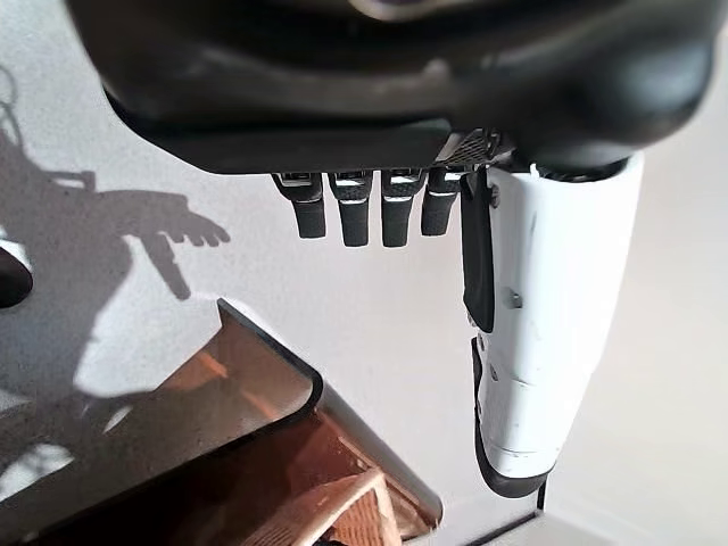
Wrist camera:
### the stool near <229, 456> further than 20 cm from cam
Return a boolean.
True

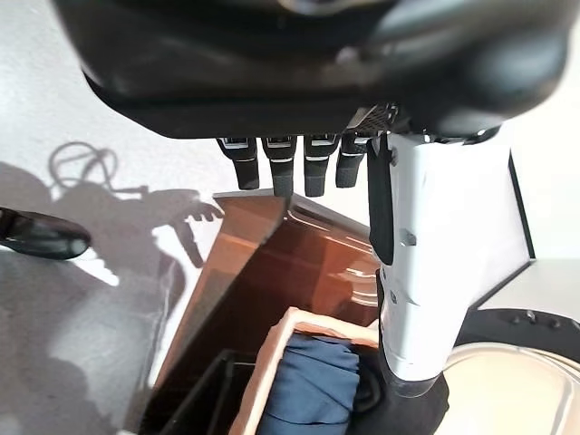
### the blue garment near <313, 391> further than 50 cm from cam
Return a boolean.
False

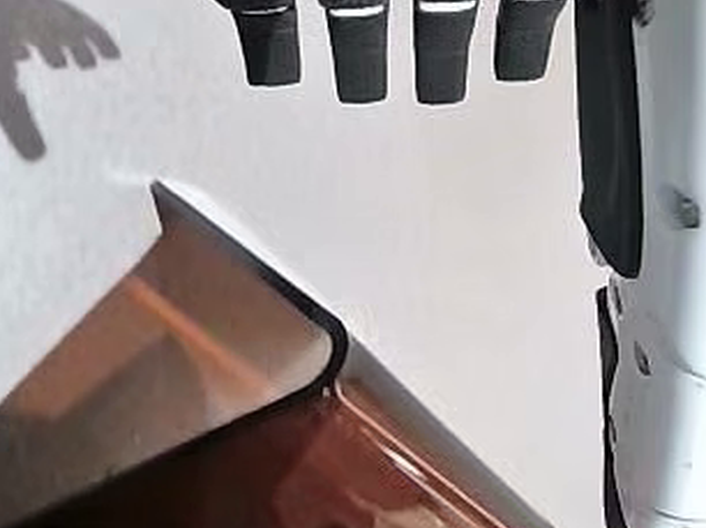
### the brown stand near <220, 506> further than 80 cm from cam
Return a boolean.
False

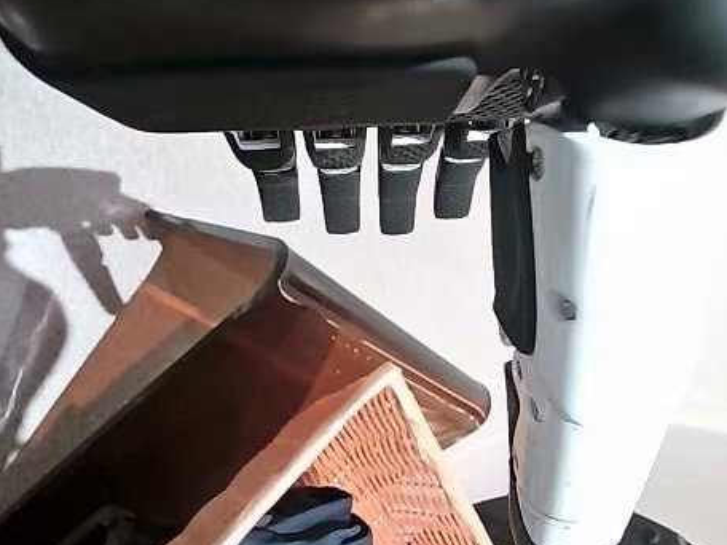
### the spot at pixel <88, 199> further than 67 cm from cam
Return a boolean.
False

